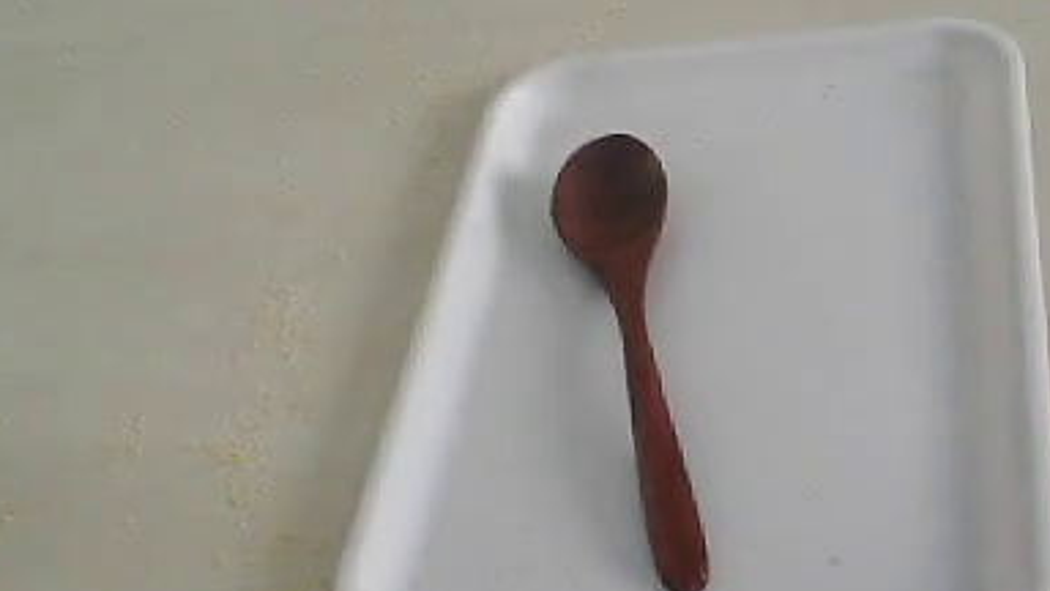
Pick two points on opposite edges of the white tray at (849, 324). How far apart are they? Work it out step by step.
True span ≈ 19.8 cm
Opposite edges: (400, 384), (1044, 344)
Apparent span = √((1044 - 400)² + (384 - 344)²) = 645 px
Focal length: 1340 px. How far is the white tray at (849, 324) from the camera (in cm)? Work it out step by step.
Distance from the camera = focal length × true span / apparent span = 1340 × 19.8 / 645 = 41.1 cm
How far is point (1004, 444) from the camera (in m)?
0.373
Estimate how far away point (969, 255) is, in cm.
42.4
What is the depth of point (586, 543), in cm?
38.5
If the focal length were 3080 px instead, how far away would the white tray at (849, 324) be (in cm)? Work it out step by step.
Distance from the camera = focal length × true span / apparent span = 3080 × 19.8 / 645 = 94.5 cm
